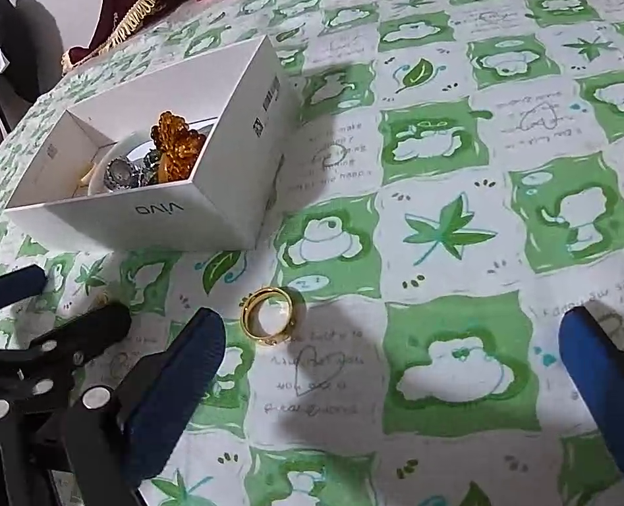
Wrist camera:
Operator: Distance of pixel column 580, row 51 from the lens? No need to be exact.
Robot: I'd estimate 15 centimetres.
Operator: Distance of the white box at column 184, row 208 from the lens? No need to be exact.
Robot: I'd estimate 15 centimetres.
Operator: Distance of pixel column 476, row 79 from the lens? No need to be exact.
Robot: I'd estimate 17 centimetres.
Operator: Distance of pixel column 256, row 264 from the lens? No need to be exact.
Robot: I'd estimate 16 centimetres.
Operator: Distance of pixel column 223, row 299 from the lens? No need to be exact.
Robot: I'd estimate 16 centimetres.
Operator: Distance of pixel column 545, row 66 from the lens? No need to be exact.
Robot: I'd estimate 15 centimetres.
